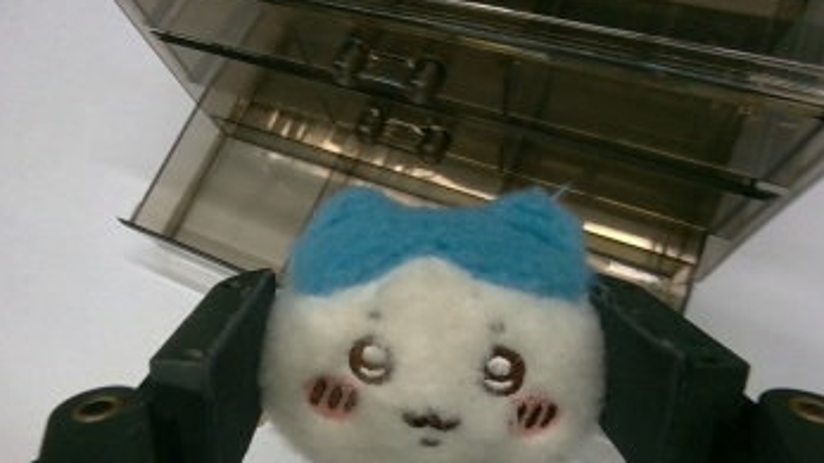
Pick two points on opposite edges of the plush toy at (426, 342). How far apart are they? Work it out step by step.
True span ≈ 4.8 cm
Edges: (267, 341), (602, 345)
Span in pixels = sqrt((602 - 267)^2 + (345 - 341)^2) = 335 px
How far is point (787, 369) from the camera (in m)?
0.182
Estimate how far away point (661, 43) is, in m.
0.120
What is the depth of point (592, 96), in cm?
13.7
